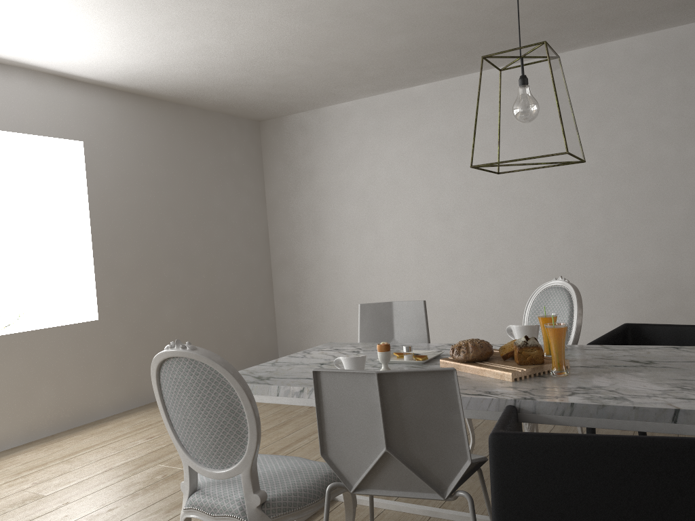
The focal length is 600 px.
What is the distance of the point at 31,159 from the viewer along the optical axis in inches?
170

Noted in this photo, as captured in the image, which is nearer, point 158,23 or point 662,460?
point 662,460

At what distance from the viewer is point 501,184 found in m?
4.76

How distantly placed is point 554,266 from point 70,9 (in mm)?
3607

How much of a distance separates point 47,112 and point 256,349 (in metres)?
2.74

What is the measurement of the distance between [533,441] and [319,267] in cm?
442

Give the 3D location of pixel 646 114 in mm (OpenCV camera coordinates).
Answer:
(2093, -1024, 4215)

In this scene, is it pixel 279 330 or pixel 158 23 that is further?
pixel 279 330

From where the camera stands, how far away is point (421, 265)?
5145 millimetres

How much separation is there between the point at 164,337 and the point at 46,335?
3.25ft

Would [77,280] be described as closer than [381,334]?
No

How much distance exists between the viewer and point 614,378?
1.82 m

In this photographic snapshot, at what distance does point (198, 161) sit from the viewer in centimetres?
519

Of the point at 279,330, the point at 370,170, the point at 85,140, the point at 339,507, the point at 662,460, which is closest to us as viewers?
the point at 662,460

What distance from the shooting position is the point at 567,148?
5.91 ft

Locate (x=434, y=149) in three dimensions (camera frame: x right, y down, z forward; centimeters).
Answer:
(72, -93, 503)

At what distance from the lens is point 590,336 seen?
4478mm

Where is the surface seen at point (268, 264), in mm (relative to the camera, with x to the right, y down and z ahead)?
(-779, 37, 5929)

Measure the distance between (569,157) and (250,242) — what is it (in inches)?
115

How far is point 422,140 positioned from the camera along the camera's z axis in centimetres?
508

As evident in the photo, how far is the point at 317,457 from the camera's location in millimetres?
3042

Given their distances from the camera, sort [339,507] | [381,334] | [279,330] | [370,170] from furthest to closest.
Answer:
[279,330] > [370,170] > [381,334] > [339,507]

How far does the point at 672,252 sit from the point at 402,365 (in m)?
2.83
